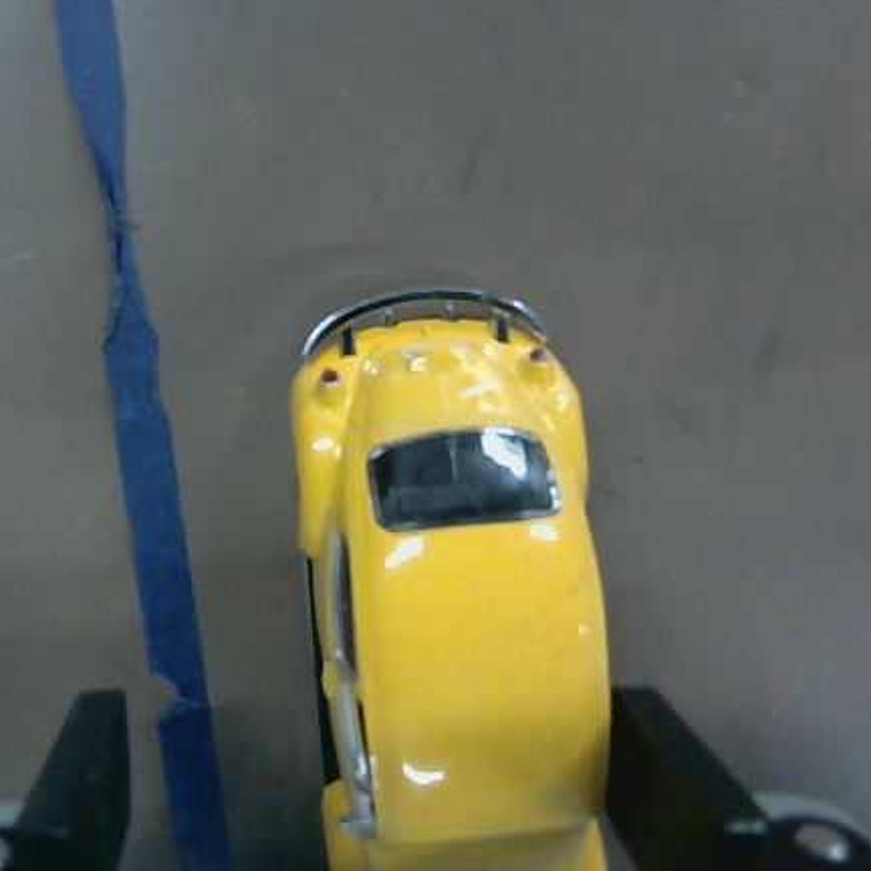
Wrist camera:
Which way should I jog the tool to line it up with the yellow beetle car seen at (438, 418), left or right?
It's right for the yellow beetle car seen at (438, 418).
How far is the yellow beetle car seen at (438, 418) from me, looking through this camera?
About 141 millimeters from the camera.
